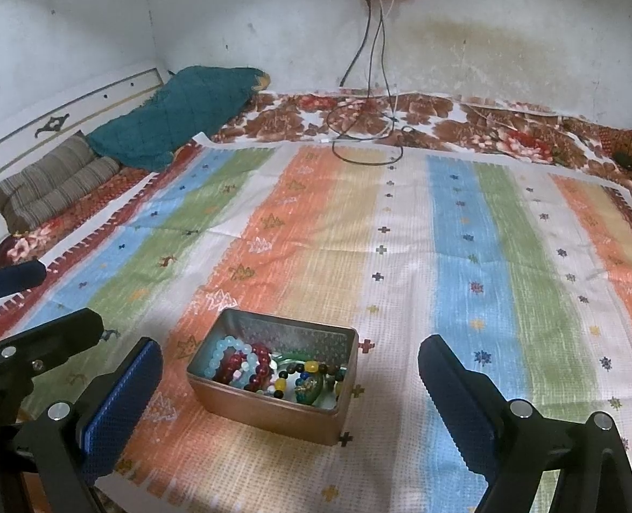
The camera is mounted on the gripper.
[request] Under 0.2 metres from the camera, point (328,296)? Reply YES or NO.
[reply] NO
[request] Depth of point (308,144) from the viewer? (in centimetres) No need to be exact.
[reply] Roughly 83 centimetres
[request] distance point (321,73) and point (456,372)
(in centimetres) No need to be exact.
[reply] Roughly 118 centimetres
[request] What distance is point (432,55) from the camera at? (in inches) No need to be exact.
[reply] Roughly 35 inches
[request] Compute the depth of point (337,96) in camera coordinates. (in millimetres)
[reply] Roughly 1049 millimetres
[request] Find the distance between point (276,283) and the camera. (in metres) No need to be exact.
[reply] Roughly 0.45 metres
